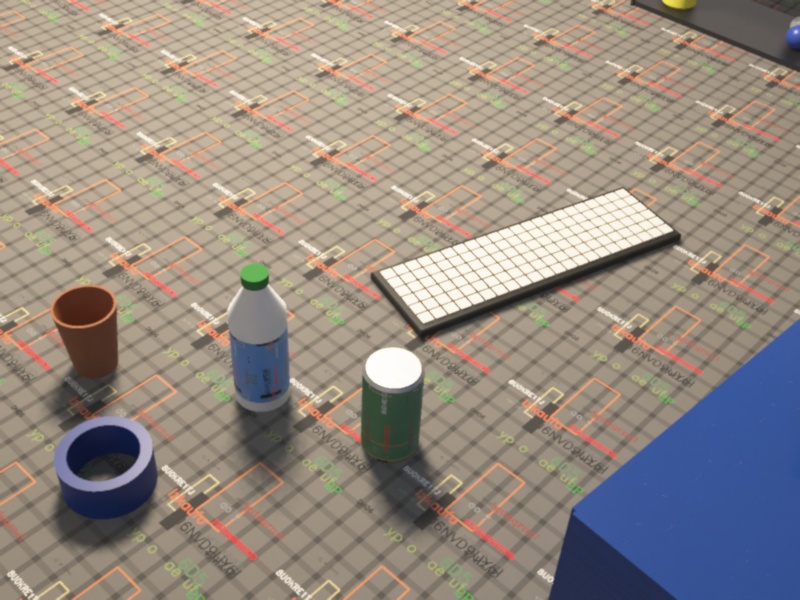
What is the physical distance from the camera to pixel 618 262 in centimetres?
139.9

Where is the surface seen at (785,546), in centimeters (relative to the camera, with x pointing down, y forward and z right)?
(16.0, 65.5, 25.0)

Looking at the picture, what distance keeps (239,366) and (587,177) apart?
683 millimetres

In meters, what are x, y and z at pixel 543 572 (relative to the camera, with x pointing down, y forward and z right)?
(0.278, 1.031, 0.146)

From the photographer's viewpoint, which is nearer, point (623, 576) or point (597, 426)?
point (623, 576)

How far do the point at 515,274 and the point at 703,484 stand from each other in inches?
26.85

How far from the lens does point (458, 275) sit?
52.93 inches

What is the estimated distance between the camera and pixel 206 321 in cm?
128.3

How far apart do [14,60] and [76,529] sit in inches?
39.73

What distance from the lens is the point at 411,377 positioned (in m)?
1.057

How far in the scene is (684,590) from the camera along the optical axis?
62.8cm

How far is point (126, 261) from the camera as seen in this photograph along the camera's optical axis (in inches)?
53.64

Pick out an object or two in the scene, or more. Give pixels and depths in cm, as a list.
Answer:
- cup [92, 340]: 115.1 cm
- bottle [259, 342]: 110.0 cm

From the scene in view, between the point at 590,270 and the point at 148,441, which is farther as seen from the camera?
the point at 590,270

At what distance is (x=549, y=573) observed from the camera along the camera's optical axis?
40.55 inches

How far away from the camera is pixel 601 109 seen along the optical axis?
1706 millimetres

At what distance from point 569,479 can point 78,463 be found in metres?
0.536

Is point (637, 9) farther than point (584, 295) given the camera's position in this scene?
Yes
